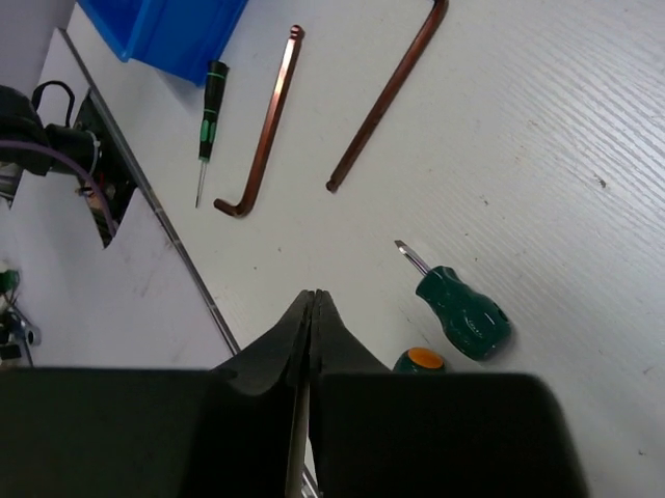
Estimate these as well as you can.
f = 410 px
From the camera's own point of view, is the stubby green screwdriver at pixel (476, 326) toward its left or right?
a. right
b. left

a

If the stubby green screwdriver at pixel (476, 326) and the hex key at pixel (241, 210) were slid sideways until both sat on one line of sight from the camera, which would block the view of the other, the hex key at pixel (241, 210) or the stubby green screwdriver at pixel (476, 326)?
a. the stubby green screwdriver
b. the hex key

a

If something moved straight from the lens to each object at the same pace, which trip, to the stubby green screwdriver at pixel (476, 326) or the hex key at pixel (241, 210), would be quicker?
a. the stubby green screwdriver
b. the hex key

a

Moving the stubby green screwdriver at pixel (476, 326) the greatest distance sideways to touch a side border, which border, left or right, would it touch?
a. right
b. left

b

